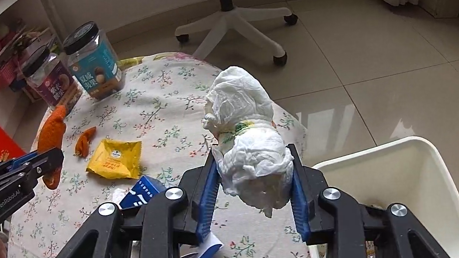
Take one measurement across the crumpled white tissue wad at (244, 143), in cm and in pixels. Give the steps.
Physical size ≈ 3.2 cm
Opposite edges: (215, 153), (278, 133)
Apparent size = √((278 − 215)² + (153 − 133)²) = 66 px
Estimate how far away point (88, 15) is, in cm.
107.6
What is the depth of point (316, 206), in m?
0.07
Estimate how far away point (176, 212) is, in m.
0.07
